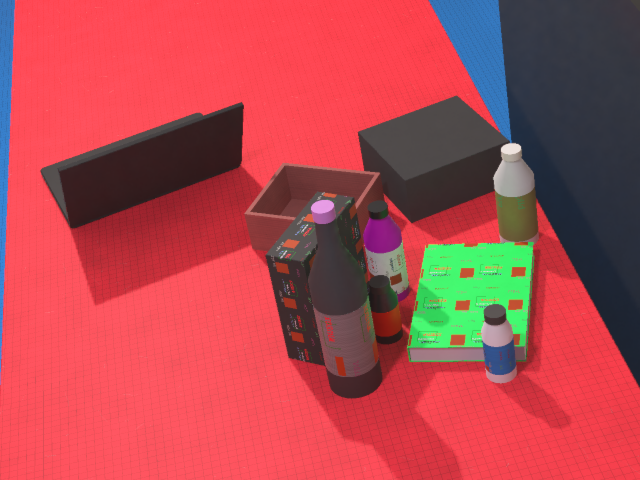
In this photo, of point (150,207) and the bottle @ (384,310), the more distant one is point (150,207).
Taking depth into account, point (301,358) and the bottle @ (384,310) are 0.14 meters apart.
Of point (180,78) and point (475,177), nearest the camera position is point (475,177).
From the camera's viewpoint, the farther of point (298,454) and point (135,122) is point (135,122).
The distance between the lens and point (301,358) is 2.01 meters.
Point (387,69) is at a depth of 2.67 meters.
